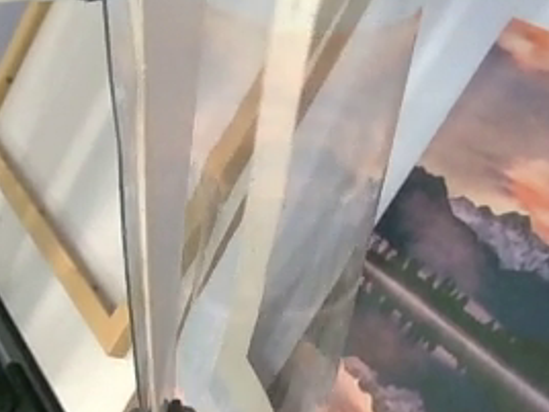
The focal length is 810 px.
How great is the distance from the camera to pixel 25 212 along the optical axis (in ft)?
2.471

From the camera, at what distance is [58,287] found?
0.699 metres

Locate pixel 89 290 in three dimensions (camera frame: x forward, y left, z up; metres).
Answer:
(0.647, 0.153, -0.069)

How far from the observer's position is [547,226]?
1.360 ft

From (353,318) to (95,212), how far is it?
11.91 inches

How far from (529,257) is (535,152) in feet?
0.180

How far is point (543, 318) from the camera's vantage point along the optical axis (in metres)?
0.400

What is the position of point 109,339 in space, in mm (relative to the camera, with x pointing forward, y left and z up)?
(606, 128, -103)

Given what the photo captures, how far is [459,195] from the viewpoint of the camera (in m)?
0.454

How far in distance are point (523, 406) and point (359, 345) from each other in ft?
0.341

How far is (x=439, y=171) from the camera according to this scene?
1.533 feet

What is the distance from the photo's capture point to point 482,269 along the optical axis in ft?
1.410

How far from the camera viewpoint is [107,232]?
0.671m

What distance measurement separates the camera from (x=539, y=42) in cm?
45.1

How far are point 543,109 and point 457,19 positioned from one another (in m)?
0.086

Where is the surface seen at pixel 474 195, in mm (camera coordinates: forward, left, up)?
(447, -105, 4)
